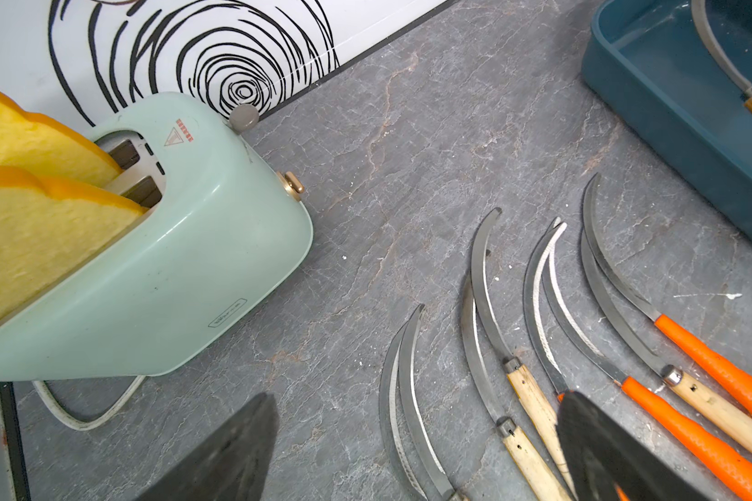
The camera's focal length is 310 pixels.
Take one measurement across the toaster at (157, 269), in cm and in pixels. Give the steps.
Physical span ≈ 22.5 cm
Opposite edges: (100, 377), (232, 128)
Span in the image = √((232 − 100)² + (377 − 128)²) = 282 px
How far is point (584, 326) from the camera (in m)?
0.320
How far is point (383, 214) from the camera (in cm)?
37.6
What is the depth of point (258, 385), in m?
0.321
